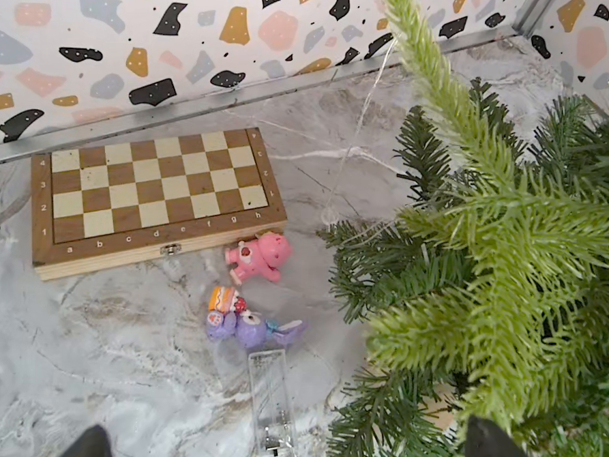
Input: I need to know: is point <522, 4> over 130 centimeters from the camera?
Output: no
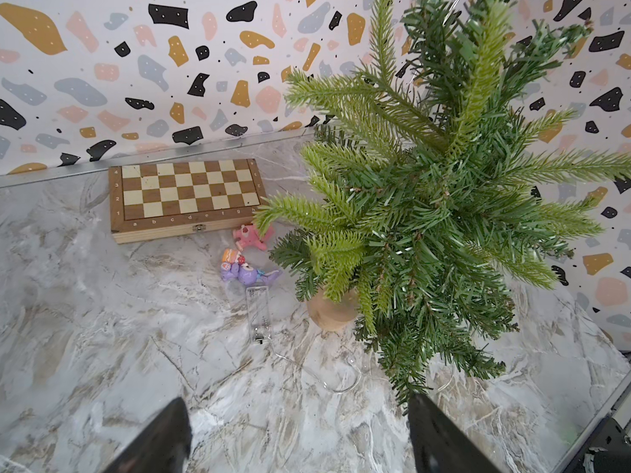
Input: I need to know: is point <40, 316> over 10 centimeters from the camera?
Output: yes
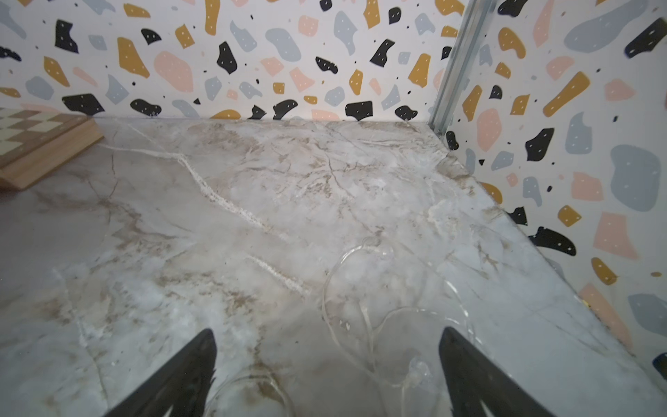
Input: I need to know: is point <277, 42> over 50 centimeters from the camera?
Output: no
